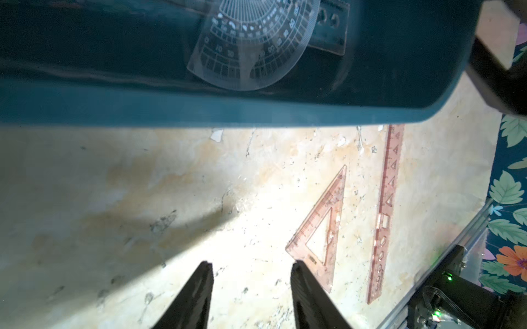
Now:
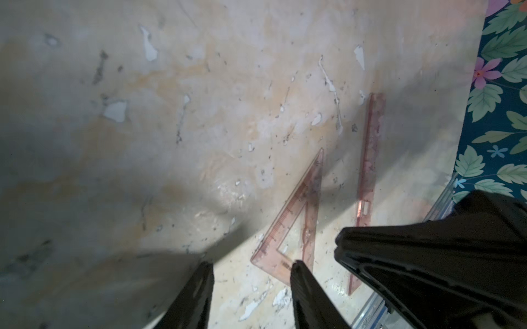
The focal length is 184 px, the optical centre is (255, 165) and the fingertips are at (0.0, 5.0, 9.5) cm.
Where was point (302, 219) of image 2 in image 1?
[327, 222]
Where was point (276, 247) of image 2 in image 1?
[305, 242]
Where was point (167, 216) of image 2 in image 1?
[235, 204]
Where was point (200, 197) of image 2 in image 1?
[256, 194]
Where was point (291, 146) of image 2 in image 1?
[320, 162]
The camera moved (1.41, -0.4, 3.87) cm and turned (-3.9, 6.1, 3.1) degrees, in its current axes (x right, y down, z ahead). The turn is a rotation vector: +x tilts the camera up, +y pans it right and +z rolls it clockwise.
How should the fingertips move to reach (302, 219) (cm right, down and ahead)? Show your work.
Match in image 1: (327, 222)
Lens distortion: small, but non-square pixels can throw off triangulation
Depth by eye ≈ 13.7 cm
Right of the camera ≈ 3.5 cm
Down from the camera ≈ 3.8 cm
Offset = (right, down, depth) - fingertips = (3.5, 3.8, 13.7) - (0.0, 5.0, 9.5) = (3.5, -1.2, 4.2) cm
If I closed now, would that point be between the fingertips? no
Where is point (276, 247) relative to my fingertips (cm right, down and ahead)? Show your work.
Match in image 1: (305, 242)
Lens distortion: small
With the camera's turn undone = (305, 242) rotated by (3.9, -6.1, -3.1) degrees = (287, 224)
Disparity in y = 224 - 247 = -23 px
Pixels from centre = 224 - 165 = 59 px
Depth = (focal length × move down - pixels from centre × move ahead) / disparity = (184 × (-0.4) - 59 × 3.87) / (-23) = (-73.6 - 228.33) / (-23) = -301.93 / (-23) = 13.1 cm
Right of the camera ≈ 1.5 cm
Down from the camera ≈ 5.5 cm
Offset = (right, down, depth) - fingertips = (1.5, 5.5, 13.1) - (0.0, 5.0, 9.5) = (1.5, 0.5, 3.6) cm
If I closed now, would that point be between the fingertips? no
